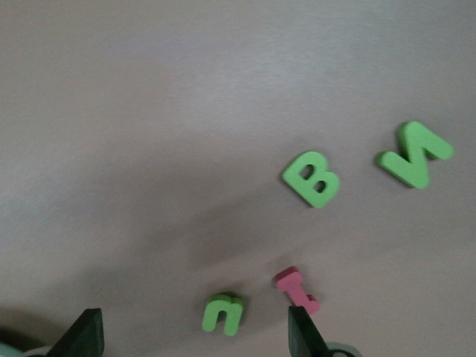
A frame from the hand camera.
Which half of the picture (right or left) would you mask so that the green n-shaped letter at x=419, y=142 stays visible? Answer in JSON. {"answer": "left"}
In image pixels, stepping by dx = x of the green n-shaped letter at x=419, y=142 minus x of the small green letter at x=317, y=197 moves you which way, left or right? Answer in JSON. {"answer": "right"}
